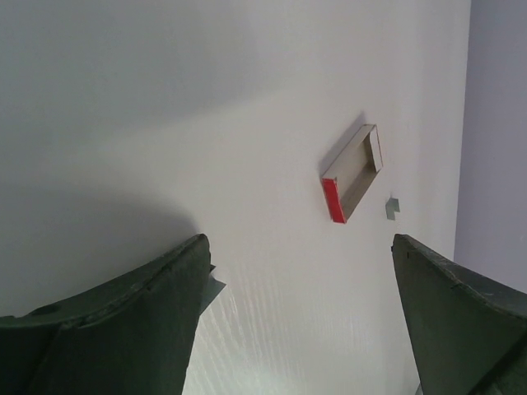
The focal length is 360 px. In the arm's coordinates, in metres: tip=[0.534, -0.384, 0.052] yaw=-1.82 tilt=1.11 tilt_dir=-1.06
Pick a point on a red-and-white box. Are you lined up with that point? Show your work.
Red-and-white box: at (349, 176)
Spot straight below the gripper: (239, 227)
Offset right in the image ≈ 0.103 m
Offset up in the image ≈ 0.012 m
Image right, in the arm's axes = (cos(yaw), sin(yaw)) = (cos(-1.82), sin(-1.82)) = (-0.247, -0.969)
Image up, in the arm's axes = (-sin(yaw), cos(yaw)) = (0.969, -0.247)
Move = offset right × image right + offset up × image up = 0.103 × (-0.247, -0.969) + 0.012 × (0.969, -0.247) = (-0.014, -0.103) m
New position = tip + move = (0.534, -0.384) + (-0.014, -0.103) = (0.520, -0.487) m
Distance to move = √((-0.014)² + (-0.103)²) = 0.104 m
Lined up (within 0.02 m)? 0.104 ≥ 0.02, so no
